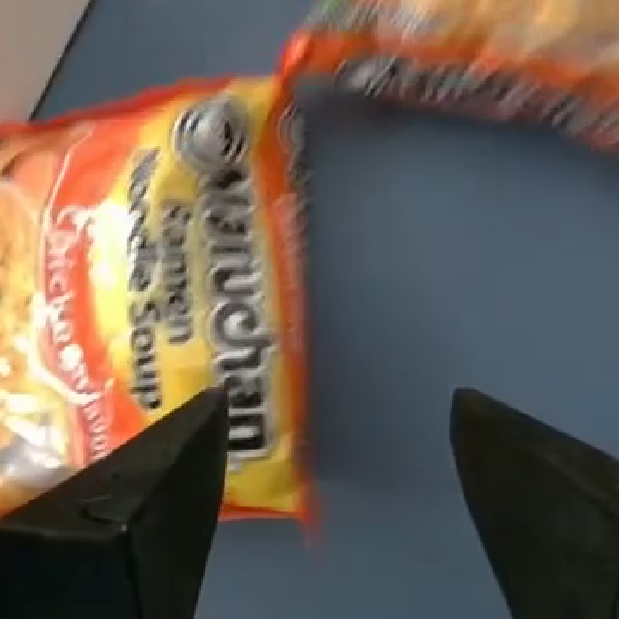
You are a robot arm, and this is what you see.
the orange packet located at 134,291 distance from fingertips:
6.5 cm
